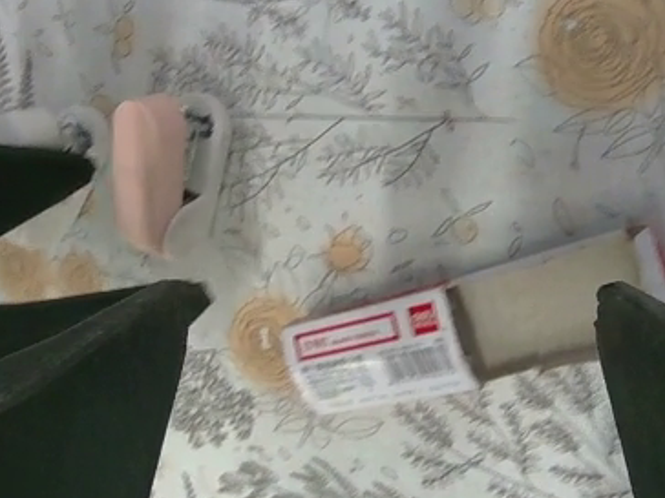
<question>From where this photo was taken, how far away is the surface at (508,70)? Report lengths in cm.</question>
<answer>23.0cm</answer>
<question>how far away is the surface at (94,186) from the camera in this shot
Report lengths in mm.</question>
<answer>329mm</answer>
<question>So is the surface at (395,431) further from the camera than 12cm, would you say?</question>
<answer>Yes</answer>
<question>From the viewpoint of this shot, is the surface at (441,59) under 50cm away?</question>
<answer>Yes</answer>
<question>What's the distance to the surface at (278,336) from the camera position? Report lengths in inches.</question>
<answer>11.6in</answer>
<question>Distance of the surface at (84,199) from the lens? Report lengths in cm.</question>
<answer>33.3cm</answer>
